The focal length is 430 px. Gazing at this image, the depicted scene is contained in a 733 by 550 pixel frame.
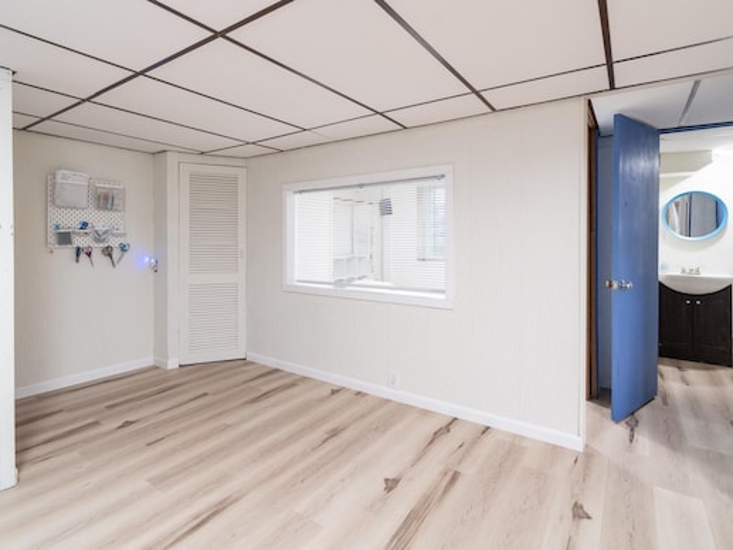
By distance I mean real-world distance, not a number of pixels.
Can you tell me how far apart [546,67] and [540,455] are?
2.22 metres

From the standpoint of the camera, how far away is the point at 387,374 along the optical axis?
142 inches

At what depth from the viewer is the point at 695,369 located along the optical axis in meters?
4.46

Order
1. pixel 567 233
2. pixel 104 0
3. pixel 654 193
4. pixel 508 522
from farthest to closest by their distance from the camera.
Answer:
pixel 654 193, pixel 567 233, pixel 508 522, pixel 104 0

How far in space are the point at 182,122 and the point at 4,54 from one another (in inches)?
47.7

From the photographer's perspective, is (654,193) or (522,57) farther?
(654,193)

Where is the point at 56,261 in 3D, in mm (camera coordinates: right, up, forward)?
(-2728, 117, 3640)

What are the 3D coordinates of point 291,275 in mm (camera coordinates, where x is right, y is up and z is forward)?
(-753, -9, 4225)

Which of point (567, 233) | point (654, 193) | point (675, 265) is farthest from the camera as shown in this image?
point (675, 265)

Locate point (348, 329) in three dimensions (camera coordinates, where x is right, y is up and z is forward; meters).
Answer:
(-0.17, -0.49, 3.84)

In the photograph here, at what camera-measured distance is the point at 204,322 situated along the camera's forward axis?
440 cm

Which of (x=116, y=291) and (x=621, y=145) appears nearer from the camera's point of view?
(x=621, y=145)

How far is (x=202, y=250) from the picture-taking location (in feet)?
14.3

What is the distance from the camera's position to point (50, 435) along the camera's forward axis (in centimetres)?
276

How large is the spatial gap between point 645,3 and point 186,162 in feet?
12.6

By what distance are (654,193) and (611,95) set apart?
1.20 m

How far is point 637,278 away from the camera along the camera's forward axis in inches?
127

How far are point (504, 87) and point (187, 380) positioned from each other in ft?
11.5

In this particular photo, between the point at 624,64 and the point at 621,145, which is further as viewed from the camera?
the point at 621,145

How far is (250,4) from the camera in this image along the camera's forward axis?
158cm

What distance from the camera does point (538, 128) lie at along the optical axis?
284 cm

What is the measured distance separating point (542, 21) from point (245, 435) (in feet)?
9.28

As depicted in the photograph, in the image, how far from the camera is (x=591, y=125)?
134 inches
